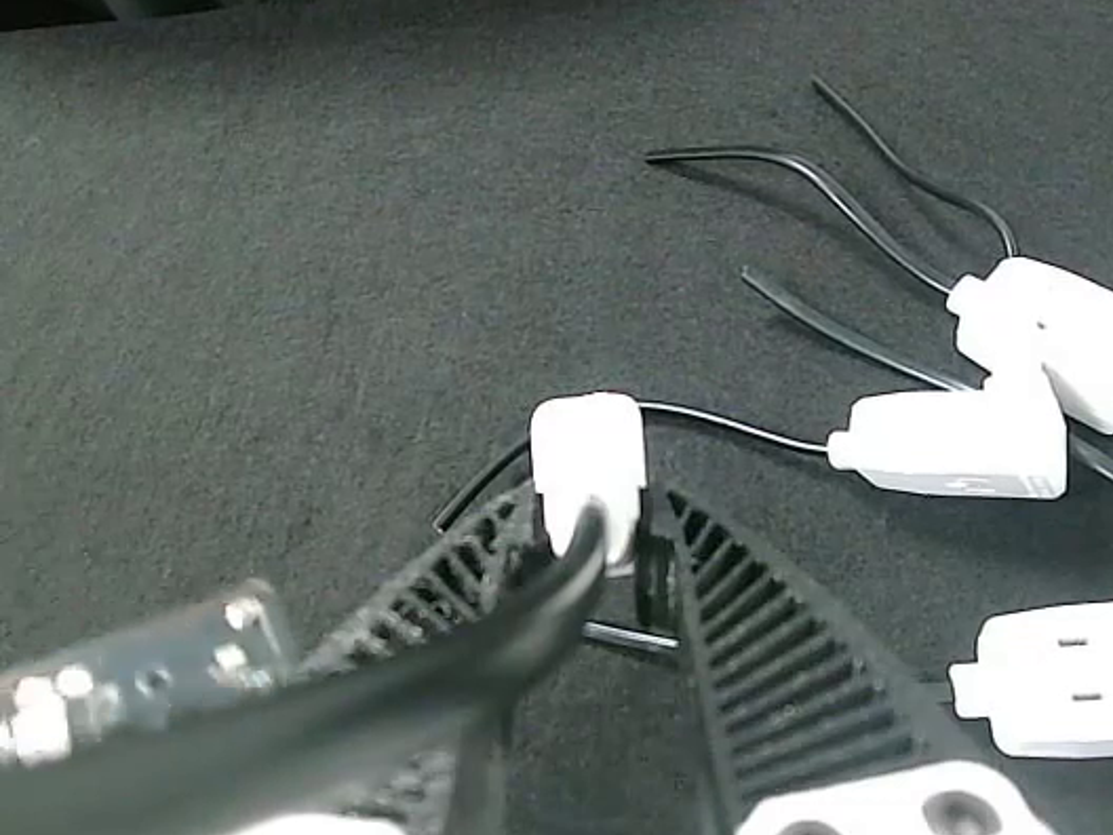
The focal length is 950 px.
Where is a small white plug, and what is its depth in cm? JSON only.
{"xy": [996, 441], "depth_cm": 23.6}
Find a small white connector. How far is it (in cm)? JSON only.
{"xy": [1107, 342], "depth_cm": 23.2}
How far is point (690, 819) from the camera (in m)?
0.23
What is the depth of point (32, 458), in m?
0.34
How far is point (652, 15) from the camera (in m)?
0.38
